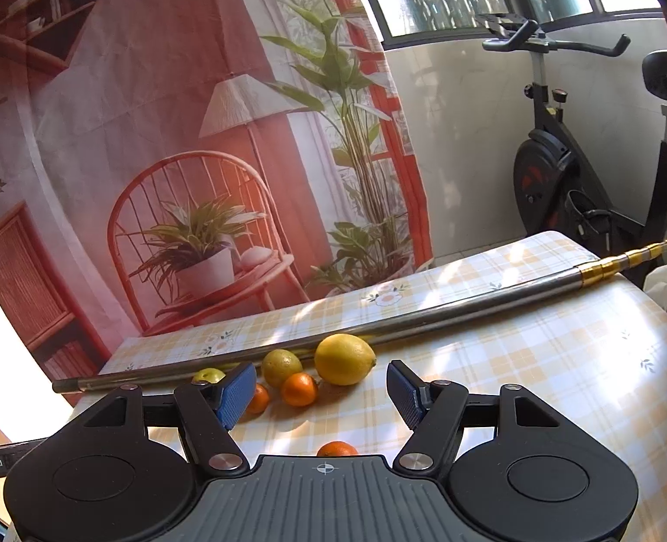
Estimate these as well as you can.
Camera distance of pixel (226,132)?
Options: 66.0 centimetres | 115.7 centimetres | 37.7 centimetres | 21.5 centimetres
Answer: 66.0 centimetres
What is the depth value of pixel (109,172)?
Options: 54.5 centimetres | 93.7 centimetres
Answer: 54.5 centimetres
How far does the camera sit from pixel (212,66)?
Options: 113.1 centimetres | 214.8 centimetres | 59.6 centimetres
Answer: 59.6 centimetres
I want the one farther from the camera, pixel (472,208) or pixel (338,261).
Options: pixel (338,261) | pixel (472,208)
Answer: pixel (472,208)
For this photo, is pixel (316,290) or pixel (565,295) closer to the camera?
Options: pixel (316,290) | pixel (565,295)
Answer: pixel (565,295)
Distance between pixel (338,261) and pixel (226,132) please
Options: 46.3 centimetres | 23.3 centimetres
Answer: 46.3 centimetres
